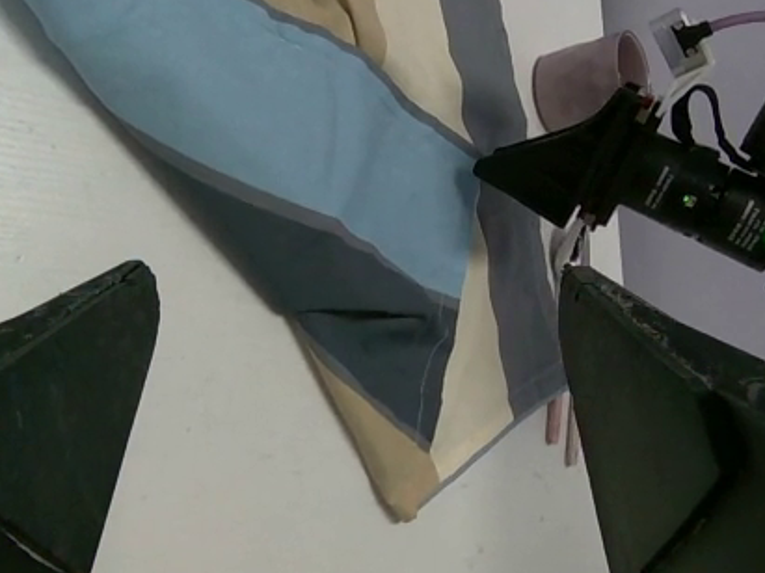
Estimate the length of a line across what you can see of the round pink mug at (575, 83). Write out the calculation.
Physical size ≈ 11.0 cm
Endpoints: (534, 100), (645, 55)
Apparent size = sqrt((645 - 534)^2 + (100 - 55)^2) = 120 px
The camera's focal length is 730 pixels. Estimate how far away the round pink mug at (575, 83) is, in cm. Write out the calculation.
Depth = focal length * physical size / apparent size = 730 * 11.0 / 120 = 66.9 cm
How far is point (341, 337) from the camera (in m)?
0.433
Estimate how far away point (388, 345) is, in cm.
46.8
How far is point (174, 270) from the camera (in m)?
0.358
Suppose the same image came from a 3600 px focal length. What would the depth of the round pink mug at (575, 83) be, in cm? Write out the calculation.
Depth = focal length * physical size / apparent size = 3600 * 11.0 / 120 = 330.0 cm
